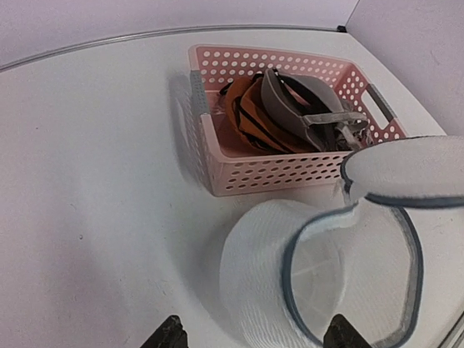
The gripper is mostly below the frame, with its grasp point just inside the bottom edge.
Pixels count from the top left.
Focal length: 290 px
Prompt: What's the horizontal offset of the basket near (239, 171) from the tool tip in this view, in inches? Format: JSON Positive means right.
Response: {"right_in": -0.8}

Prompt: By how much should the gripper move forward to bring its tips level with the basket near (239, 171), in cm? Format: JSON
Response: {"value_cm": 20.6}

